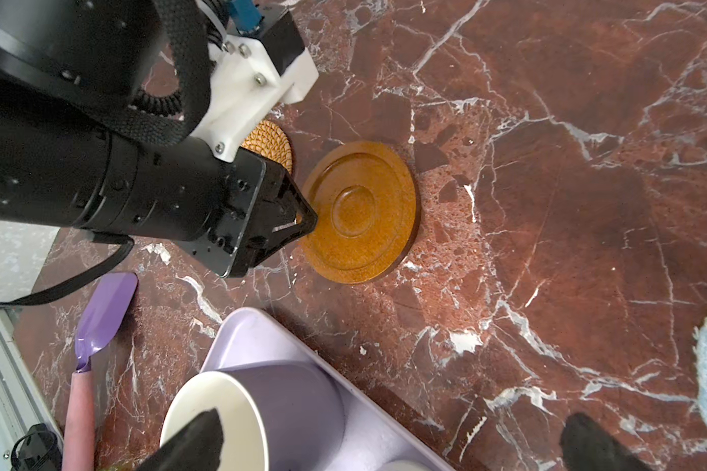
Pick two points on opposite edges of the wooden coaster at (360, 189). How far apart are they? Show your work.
Actual size ~ 10.7 cm
Opposite edges: (358, 282), (362, 141)
Size in the image = sqrt((362 - 358)**2 + (282 - 141)**2) = 141 px
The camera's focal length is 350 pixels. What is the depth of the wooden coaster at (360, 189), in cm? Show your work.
Distance from the camera = focal length * actual size / size in the image = 350 * 10.7 / 141 = 26.6 cm
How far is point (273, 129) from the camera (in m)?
0.337
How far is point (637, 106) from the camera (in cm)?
21.6
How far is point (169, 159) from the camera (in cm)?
16.7
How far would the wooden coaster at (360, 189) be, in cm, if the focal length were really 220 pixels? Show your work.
Distance from the camera = focal length * actual size / size in the image = 220 * 10.7 / 141 = 16.7 cm
